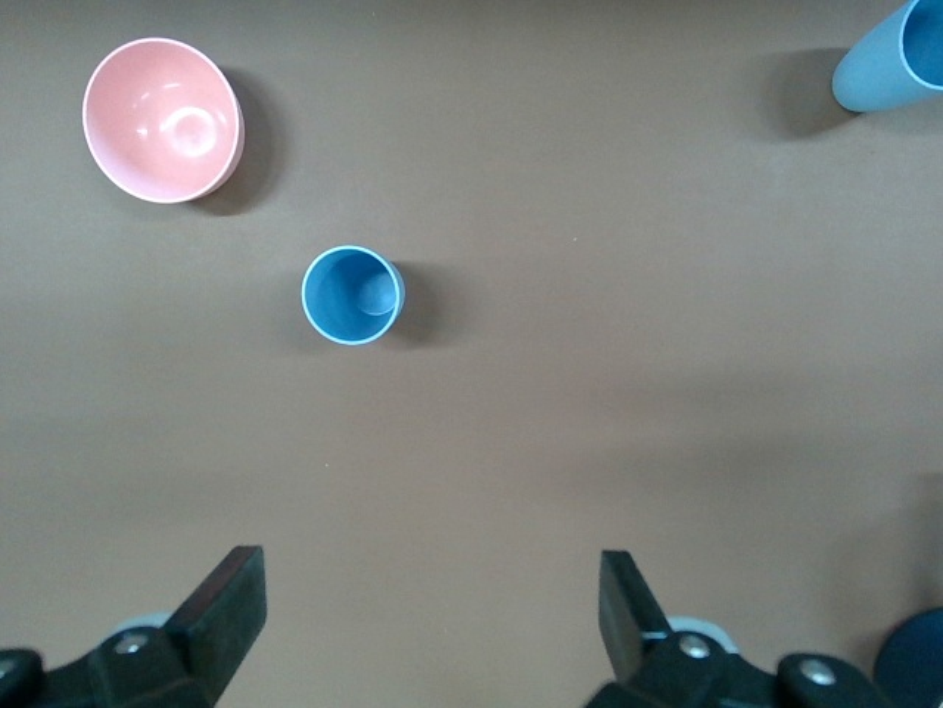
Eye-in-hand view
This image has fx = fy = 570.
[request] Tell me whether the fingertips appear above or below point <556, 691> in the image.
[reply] Above
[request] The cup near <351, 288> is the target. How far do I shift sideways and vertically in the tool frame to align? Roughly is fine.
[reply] Left 10 cm / up 8 cm
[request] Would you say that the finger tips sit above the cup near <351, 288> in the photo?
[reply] No
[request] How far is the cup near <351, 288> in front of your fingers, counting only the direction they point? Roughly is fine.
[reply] Approximately 40 cm
